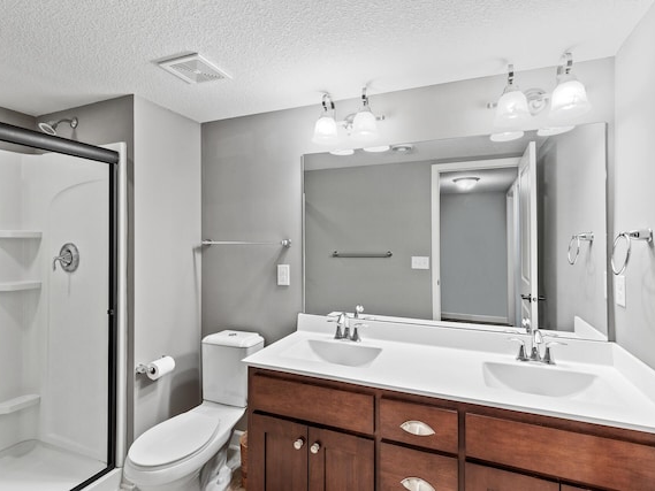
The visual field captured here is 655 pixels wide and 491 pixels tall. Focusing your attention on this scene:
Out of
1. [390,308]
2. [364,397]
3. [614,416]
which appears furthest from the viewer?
[390,308]

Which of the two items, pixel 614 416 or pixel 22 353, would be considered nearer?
pixel 614 416

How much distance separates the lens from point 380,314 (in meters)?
2.05

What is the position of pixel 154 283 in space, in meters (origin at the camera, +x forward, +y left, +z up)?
(2.23, 1.08, -0.24)

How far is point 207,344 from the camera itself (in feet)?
7.43

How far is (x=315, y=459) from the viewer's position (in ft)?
4.99

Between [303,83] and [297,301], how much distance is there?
1296 mm

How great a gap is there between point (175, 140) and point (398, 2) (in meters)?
1.69

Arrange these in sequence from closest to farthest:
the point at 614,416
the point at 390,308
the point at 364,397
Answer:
the point at 614,416
the point at 364,397
the point at 390,308

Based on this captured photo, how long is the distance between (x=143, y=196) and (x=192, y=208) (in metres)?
0.40

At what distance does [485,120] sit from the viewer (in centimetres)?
181

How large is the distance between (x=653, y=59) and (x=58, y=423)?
359 centimetres

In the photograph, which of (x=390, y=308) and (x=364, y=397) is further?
(x=390, y=308)

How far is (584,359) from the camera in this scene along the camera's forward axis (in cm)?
158

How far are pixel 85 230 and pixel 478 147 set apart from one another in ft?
7.78

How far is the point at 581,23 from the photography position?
4.54 ft

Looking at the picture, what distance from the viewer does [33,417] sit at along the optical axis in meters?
2.35

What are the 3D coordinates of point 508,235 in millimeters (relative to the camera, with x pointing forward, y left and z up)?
(1791, -932, 53)

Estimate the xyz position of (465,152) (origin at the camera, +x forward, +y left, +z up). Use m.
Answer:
(1.85, -0.73, 0.49)

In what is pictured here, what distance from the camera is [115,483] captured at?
206cm

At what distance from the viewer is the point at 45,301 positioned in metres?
2.36

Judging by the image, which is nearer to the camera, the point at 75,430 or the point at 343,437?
the point at 343,437

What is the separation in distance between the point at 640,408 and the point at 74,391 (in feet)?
9.49
